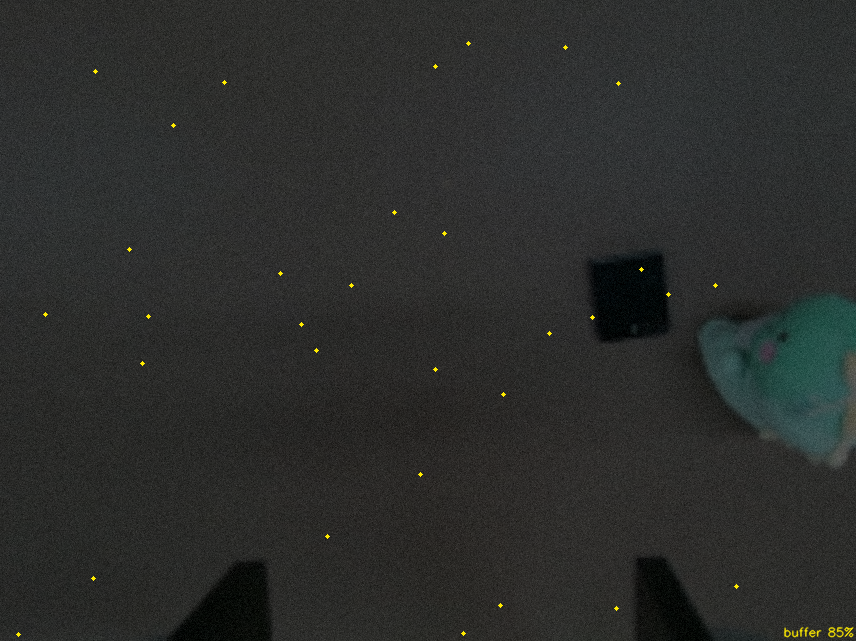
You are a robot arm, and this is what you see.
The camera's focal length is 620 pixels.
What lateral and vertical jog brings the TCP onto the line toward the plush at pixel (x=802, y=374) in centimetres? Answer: Just 24.1 cm to the right and 0.3 cm up.
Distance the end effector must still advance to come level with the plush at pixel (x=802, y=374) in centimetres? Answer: Approximately 29.2 cm.
